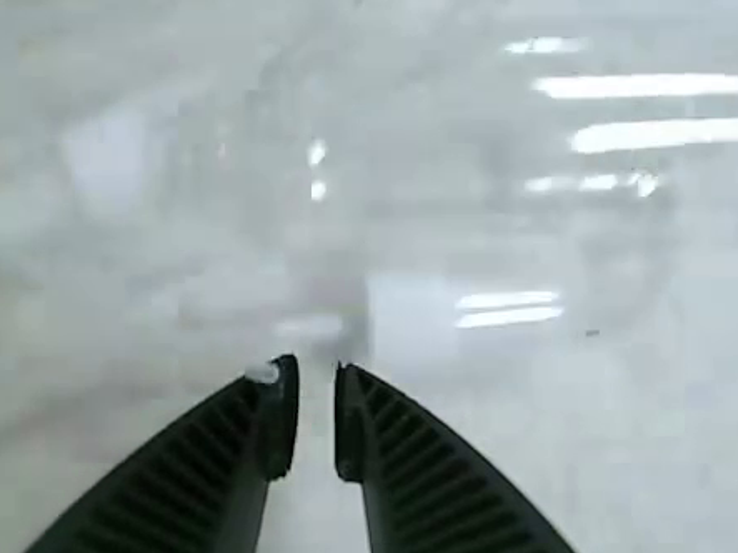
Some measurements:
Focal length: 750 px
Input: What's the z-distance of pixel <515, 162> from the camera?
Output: The range from the camera to pixel <515, 162> is 18.5 centimeters.
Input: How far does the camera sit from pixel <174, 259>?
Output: Pixel <174, 259> sits 17.3 centimeters from the camera.
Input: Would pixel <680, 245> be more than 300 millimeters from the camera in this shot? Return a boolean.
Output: False
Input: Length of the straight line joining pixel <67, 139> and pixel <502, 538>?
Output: Measured in 3D, the distance from pixel <67, 139> to pixel <502, 538> is 13.5 centimeters.
